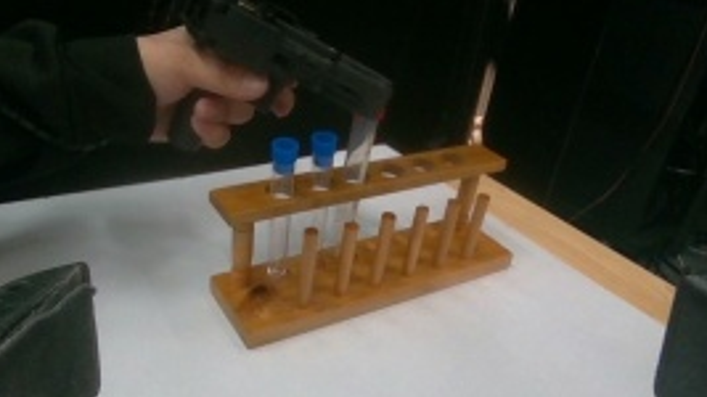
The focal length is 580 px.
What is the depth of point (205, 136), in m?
0.40
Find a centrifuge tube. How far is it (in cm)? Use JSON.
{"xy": [284, 144], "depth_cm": 36.0}
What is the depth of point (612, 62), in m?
1.34
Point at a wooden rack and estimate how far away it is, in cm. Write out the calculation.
Location: (369, 273)
Edge pixels: (230, 268), (480, 224)
Size in pixels = sqrt((480 - 230)**2 + (268 - 224)**2) = 254 px
Real size ~ 19.5 cm
Depth = focal length * real size / size in pixels = 580 * 19.5 / 254 = 44.5 cm
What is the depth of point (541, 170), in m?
1.56
